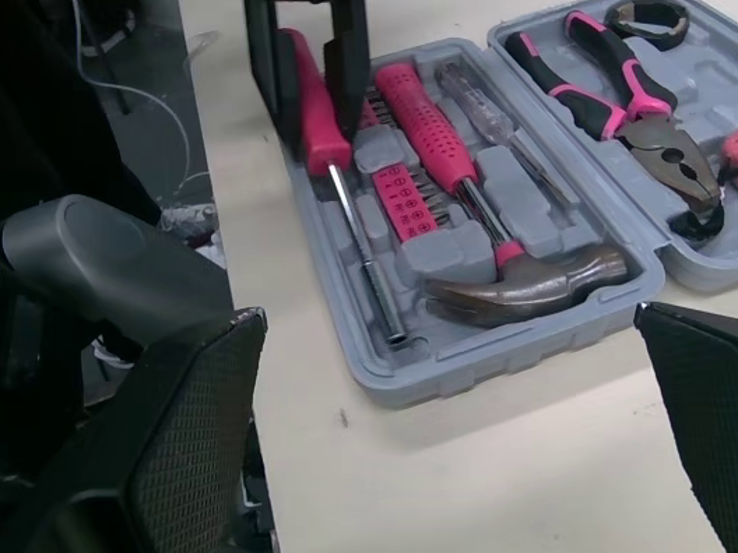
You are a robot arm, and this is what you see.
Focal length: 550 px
Camera distance of point 576,518? Tell me briefly.
Point 576,518 is at a depth of 6.5 inches.

So how far away from us is point 290,80 in this picture? Tell me briefly.
The camera's distance to point 290,80 comes out to 9.5 inches.

Is it point 706,200 or point 443,499 that's farther from the camera? Answer in a sentence.
Looking at point 706,200 and point 443,499, the one further back is point 706,200.

Does point 540,534 or point 438,164 sit farther from the camera? Answer in a sentence.
Between point 540,534 and point 438,164, the greater distance from the camera belongs to point 438,164.

What's the distance to point 396,249 from the camera position? Tell me briefly.
The camera sees point 396,249 at a depth of 9.2 inches.

What's the as-the-crow-flies distance from point 706,200 to point 290,80? Answer in a sentence.
A straight line from point 706,200 to point 290,80 would be 7.2 inches long.

